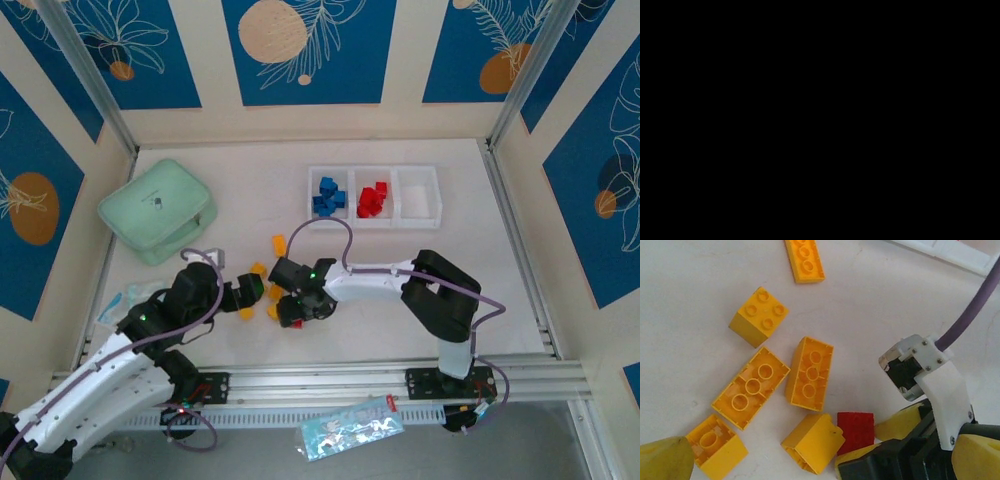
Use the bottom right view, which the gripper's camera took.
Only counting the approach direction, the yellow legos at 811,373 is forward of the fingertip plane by 140 millimetres.
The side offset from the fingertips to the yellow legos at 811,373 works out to 8 millimetres left.
